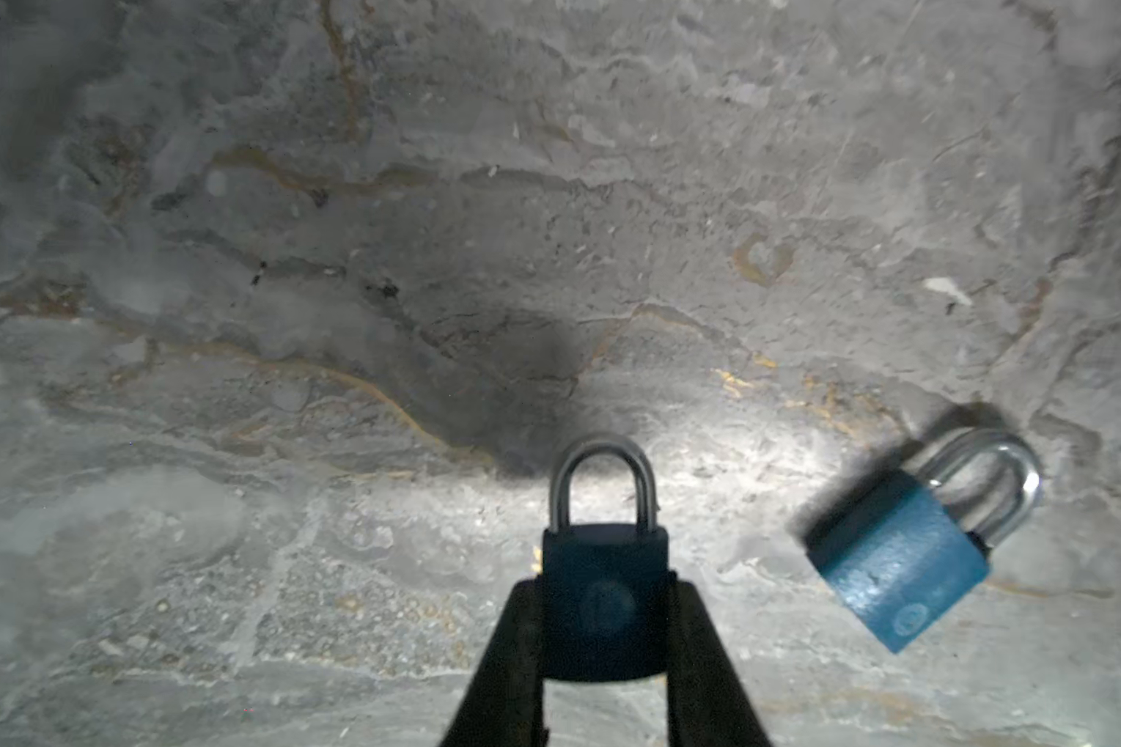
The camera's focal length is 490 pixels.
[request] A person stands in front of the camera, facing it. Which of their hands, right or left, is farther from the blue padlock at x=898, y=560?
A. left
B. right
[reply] B
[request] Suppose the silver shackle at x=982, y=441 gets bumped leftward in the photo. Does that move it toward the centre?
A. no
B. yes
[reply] B
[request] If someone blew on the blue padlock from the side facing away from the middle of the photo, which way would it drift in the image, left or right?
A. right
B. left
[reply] B
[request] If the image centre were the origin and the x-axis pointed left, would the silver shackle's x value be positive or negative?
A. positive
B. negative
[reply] B
